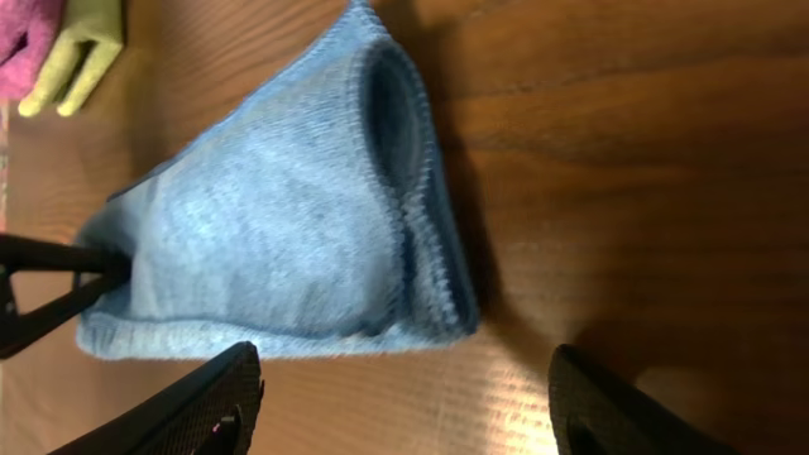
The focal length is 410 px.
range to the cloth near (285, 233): 0.15 meters
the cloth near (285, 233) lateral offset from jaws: 0.04 meters to the left
